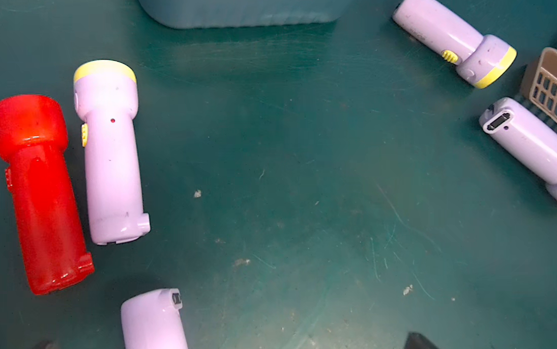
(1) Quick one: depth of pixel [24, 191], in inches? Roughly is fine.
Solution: 7
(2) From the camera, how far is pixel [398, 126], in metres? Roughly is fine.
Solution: 0.34
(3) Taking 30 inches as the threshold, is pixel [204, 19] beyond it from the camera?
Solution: nope
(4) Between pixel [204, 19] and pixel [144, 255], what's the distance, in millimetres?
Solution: 187
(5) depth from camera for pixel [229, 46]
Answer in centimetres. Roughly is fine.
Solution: 30
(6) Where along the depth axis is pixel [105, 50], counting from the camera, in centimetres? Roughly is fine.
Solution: 26
